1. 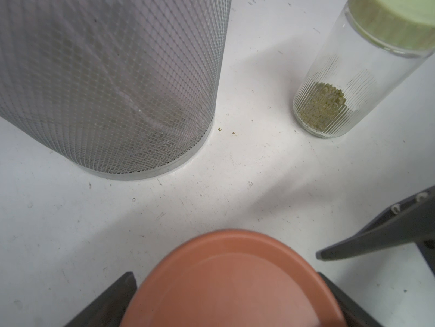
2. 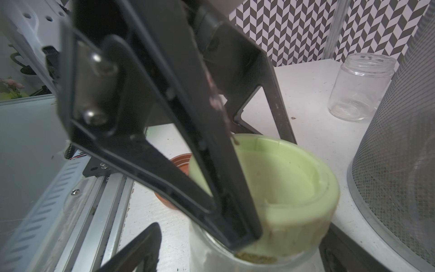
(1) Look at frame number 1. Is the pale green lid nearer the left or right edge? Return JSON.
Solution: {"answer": "right"}
